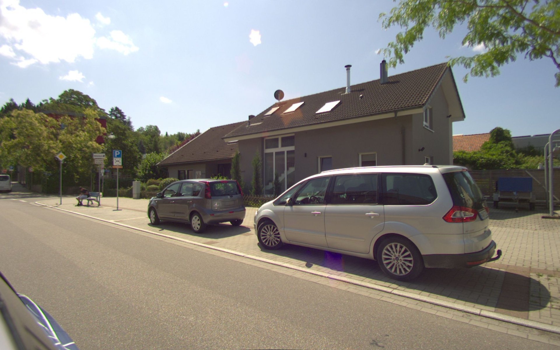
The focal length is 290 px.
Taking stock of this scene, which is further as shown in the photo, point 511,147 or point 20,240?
point 511,147

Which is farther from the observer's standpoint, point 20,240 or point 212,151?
point 212,151

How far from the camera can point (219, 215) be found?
829 cm

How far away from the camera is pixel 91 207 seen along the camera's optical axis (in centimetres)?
1791

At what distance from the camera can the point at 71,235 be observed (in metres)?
8.35

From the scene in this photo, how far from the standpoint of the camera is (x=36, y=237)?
315 inches

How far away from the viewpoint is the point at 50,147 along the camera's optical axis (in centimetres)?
3094

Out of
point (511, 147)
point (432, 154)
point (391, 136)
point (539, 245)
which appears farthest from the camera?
point (511, 147)

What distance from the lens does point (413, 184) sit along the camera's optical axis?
4.39m

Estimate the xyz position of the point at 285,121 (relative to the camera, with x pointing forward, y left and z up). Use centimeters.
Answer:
(1937, -67, 341)

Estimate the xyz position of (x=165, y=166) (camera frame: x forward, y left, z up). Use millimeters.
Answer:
(27828, 10503, 666)

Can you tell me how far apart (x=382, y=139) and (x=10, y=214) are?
18.7 metres

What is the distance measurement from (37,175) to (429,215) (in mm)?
42592

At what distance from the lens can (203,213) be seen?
26.6 ft

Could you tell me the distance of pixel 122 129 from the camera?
31254 millimetres

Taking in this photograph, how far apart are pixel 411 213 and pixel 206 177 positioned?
74.7ft

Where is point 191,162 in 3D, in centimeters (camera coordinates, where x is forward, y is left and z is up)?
(2526, 734, 99)

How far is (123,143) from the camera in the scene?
98.5 ft

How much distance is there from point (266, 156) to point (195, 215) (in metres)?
12.5

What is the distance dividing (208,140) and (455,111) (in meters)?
22.4

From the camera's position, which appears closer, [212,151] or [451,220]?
[451,220]

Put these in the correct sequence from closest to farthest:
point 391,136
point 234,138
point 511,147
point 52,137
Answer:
point 391,136 < point 234,138 < point 511,147 < point 52,137

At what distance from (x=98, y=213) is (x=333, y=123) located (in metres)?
12.9
